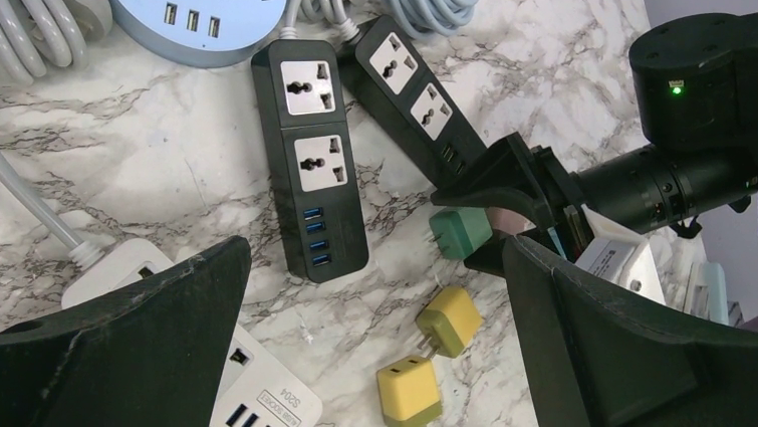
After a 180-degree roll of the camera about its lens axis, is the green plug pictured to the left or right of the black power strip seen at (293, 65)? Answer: left
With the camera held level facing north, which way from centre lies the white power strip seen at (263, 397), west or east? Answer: west
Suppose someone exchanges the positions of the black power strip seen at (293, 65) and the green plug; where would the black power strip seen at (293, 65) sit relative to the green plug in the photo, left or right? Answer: right
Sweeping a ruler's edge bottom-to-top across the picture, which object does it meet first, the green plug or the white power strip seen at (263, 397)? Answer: the white power strip
